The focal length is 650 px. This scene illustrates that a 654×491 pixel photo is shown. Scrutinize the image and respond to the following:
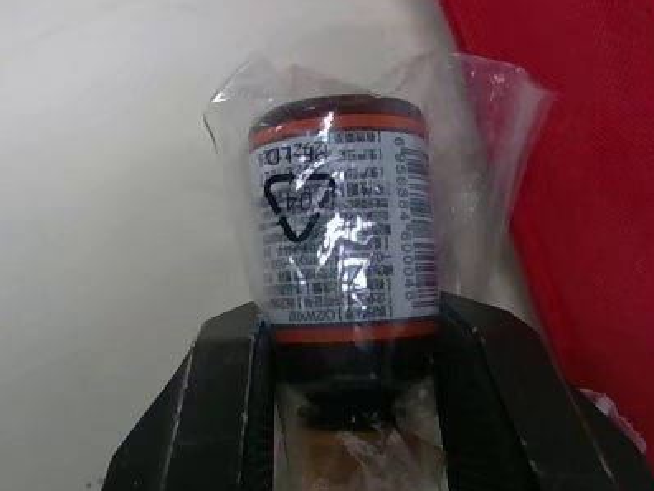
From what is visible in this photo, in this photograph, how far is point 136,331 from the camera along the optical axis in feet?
0.36

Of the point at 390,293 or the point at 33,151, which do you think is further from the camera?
the point at 33,151

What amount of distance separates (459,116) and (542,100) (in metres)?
0.02

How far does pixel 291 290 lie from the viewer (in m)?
0.09

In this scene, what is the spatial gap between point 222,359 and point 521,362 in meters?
0.03

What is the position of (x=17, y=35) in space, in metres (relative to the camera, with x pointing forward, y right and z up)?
(0.121, -0.059, 0.040)

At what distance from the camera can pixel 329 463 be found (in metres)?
0.09

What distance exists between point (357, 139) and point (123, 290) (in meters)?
0.05

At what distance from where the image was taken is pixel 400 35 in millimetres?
133

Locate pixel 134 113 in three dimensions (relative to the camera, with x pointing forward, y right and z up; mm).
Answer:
(121, -37, 25)

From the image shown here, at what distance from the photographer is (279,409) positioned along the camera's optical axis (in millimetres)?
88

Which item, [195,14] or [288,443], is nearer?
[288,443]

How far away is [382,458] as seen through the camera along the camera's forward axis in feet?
0.29

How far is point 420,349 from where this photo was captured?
0.09 m

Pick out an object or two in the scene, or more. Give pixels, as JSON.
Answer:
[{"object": "clear bag", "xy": [332, 243]}]

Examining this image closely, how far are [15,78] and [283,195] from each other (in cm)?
6.8

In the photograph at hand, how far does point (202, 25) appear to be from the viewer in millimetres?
128
